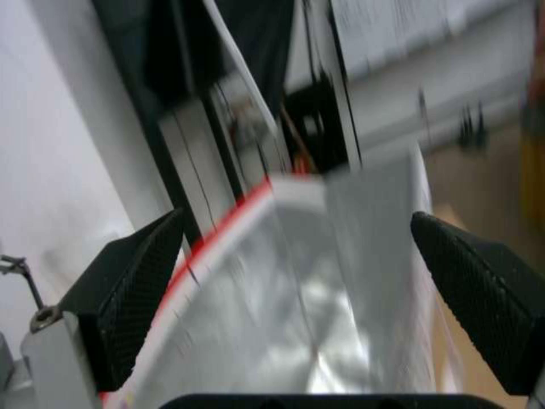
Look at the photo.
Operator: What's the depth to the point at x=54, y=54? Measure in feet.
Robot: approx. 2.2 ft
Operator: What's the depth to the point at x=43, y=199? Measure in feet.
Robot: approx. 2.7 ft
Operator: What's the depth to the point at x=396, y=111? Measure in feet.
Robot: approx. 8.2 ft
